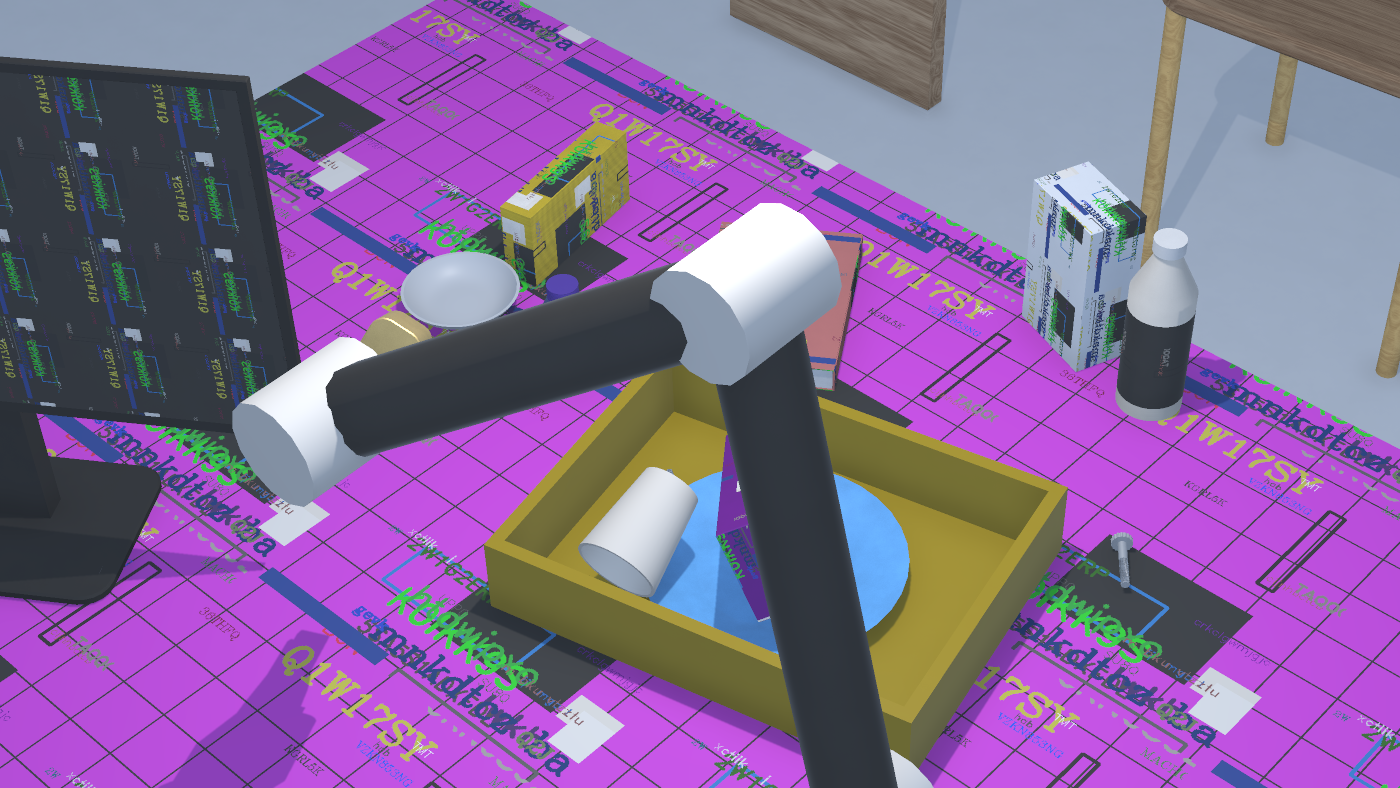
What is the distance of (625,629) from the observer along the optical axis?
194.0cm

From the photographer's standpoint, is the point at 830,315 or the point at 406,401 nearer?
the point at 406,401

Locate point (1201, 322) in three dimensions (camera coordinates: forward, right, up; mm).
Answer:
(3264, 697, 99)

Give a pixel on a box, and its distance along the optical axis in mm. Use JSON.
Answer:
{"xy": [1081, 263], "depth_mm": 2153}

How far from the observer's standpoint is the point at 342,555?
2072 millimetres

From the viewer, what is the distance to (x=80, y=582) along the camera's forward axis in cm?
204.1

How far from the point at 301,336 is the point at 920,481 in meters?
0.638

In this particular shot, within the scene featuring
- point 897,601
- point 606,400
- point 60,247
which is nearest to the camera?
point 60,247

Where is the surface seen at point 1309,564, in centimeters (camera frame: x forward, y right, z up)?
(203.7, 52.9, -14.8)

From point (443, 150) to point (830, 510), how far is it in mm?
1098

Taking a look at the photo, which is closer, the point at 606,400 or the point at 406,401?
the point at 406,401

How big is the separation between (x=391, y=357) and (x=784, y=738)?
53.6 cm

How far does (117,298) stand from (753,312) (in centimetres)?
68.6

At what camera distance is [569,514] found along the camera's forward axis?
2.072 metres

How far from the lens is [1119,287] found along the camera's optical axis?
2.184 m

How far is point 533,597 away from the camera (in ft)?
6.501

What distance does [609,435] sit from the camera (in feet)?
6.860

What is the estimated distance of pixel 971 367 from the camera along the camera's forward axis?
2240mm
